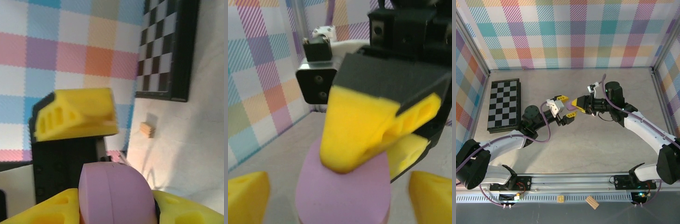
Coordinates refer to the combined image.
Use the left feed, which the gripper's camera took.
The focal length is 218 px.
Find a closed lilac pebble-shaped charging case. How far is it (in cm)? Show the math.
Pixel: (116, 208)
Edge pixels: (79, 207), (155, 207)
Span in pixels = 155 − 79 = 76 px
Real span ≈ 2.6 cm
Distance from the camera = focal length × real span ÷ span in pixels = 218 × 2.6 ÷ 76 = 7.5 cm
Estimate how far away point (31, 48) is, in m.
0.628
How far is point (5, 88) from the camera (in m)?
0.635
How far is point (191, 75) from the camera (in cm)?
43.9
